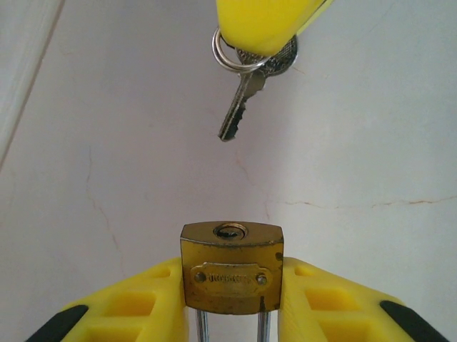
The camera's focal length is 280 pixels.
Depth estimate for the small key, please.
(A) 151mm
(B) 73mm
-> B
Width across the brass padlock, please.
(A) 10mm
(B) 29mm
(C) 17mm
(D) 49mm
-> B
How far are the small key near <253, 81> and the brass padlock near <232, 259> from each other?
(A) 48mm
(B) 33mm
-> A
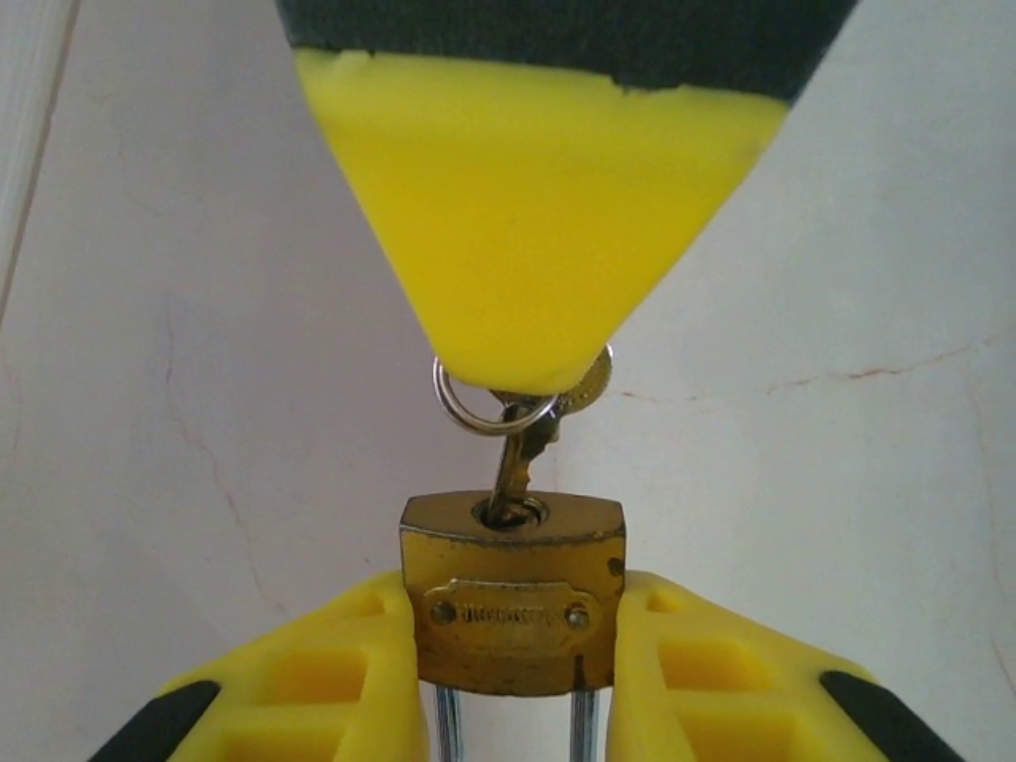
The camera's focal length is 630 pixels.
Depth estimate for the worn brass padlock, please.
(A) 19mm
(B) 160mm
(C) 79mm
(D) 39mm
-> C
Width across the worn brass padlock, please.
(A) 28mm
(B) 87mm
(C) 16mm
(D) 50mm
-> A
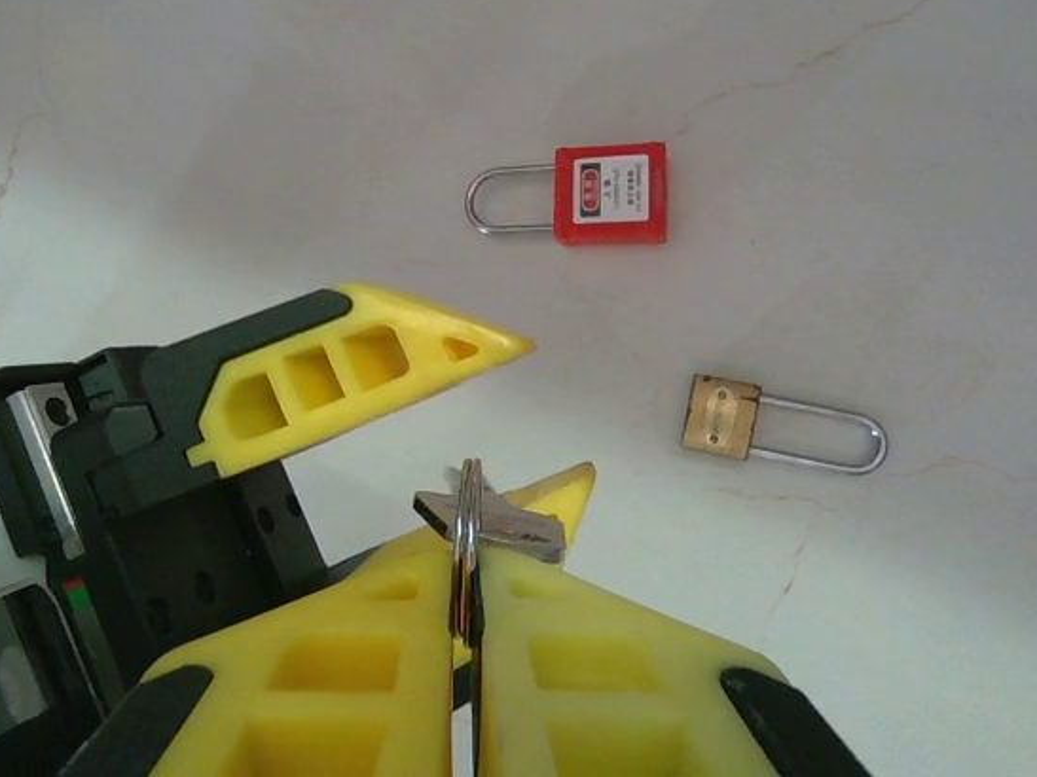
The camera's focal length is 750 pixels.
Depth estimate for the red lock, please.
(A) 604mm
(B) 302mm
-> B
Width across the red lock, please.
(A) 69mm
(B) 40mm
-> B
